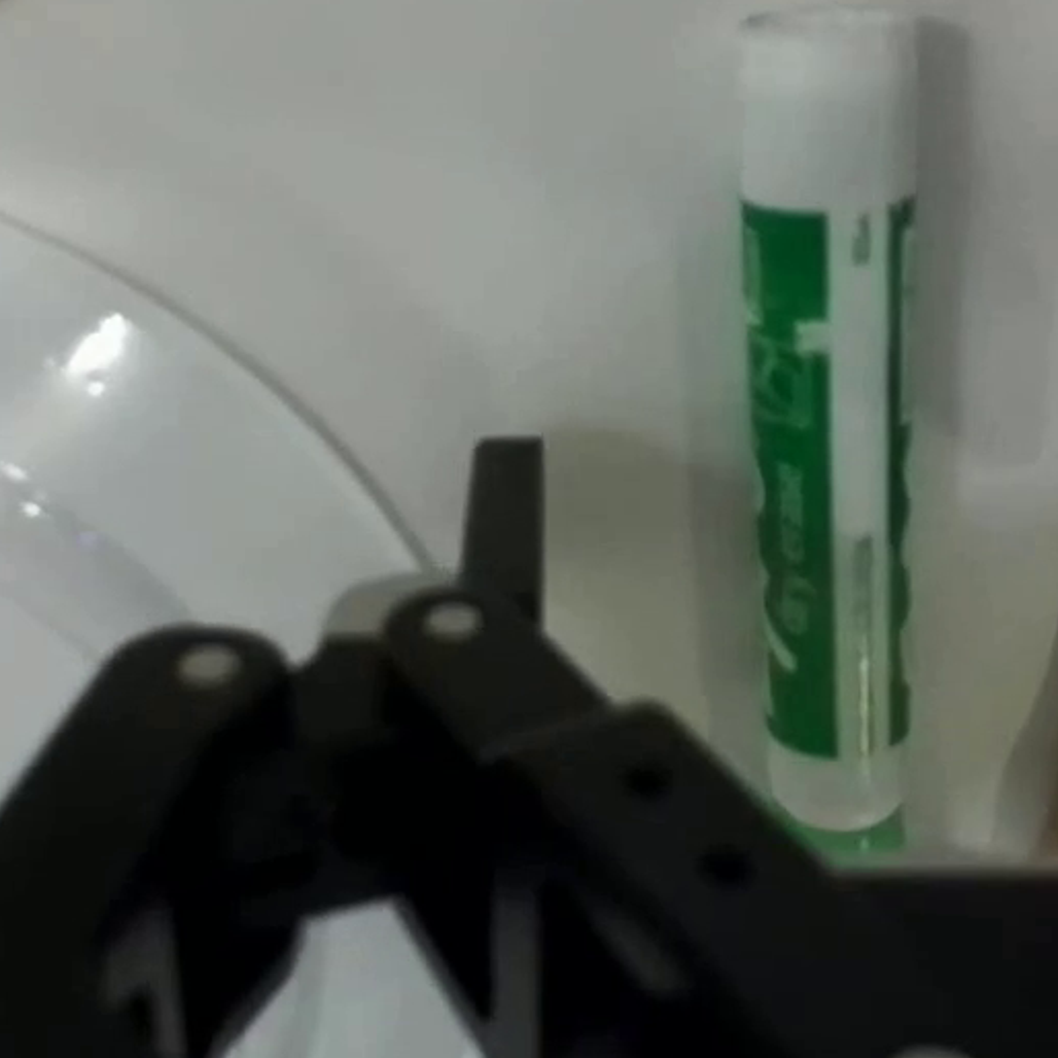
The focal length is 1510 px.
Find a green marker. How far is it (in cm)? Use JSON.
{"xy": [830, 58], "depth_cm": 15.2}
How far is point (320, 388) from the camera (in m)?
0.169
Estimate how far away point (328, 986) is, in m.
0.190
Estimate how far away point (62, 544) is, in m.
0.169
